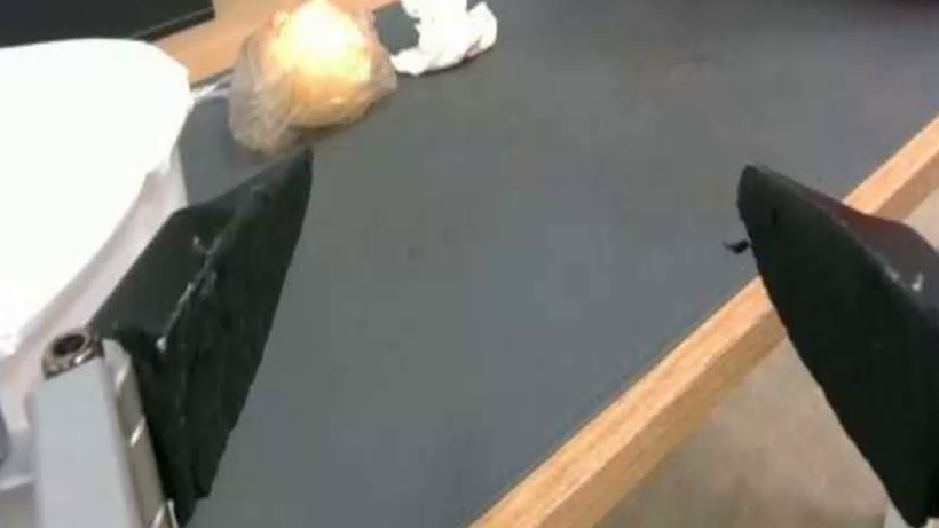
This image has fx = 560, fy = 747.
Q: Can you tell how far the crumpled white tissue @ [447, 24] is from the camera?
[A] 1159 mm
[B] 682 mm
[C] 401 mm
[D] 236 mm
A: C
Q: Find the depth of the bowl @ [33, 181].
[A] 243 mm
[B] 522 mm
[C] 113 mm
A: A
Q: In the real world, how long is the wrapped beige bun @ [309, 70]?
[A] 327 mm
[B] 99 mm
[C] 180 mm
A: B
Q: Not the pixel distance, the real one: how far is the wrapped beige bun @ [309, 70] from the bowl @ [33, 181]?
[A] 99 mm
[B] 145 mm
A: B
